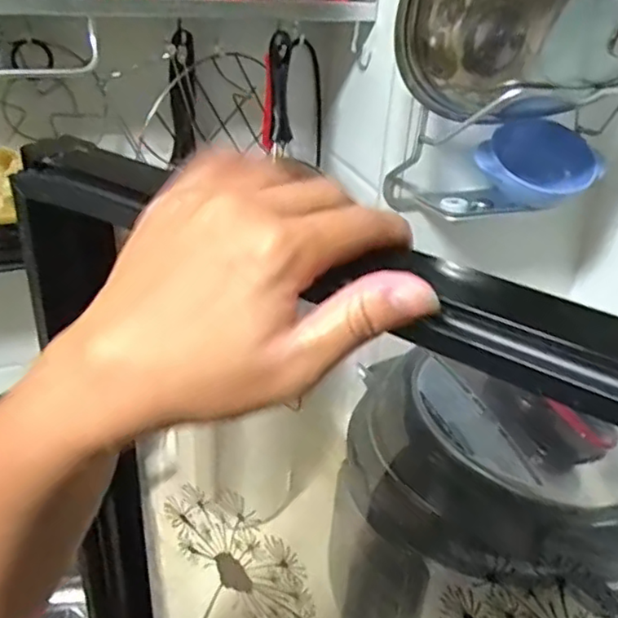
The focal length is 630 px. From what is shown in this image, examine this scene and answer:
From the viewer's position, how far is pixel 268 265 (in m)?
0.208

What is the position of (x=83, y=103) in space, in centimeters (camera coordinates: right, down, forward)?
(-27.4, -25.0, 75.5)

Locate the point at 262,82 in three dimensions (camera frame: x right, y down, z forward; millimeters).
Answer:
(-54, -262, 719)

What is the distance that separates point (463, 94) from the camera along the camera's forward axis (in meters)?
0.642

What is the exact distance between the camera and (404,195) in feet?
2.401

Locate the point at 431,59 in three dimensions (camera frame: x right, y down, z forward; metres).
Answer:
(0.115, -0.235, 0.583)

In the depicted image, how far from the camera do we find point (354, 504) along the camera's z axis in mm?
630

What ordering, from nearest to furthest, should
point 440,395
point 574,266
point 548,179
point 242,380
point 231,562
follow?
point 242,380
point 231,562
point 440,395
point 548,179
point 574,266

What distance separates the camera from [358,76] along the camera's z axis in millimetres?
755

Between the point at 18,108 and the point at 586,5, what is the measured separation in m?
0.615

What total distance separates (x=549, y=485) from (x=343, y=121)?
0.506 meters

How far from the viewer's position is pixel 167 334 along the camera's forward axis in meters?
0.210

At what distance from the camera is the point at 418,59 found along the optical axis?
57.8cm

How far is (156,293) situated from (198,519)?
0.245m

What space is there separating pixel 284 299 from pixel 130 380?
0.189ft

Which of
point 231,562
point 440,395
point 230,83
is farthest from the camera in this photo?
point 230,83

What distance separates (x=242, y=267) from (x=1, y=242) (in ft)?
1.942

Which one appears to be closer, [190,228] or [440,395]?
[190,228]

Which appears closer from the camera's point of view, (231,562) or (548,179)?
(231,562)

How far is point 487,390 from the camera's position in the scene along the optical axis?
608mm

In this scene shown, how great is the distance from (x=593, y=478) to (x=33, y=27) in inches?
30.24

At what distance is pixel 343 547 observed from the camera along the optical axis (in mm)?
639

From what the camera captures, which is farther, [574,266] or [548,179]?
[574,266]
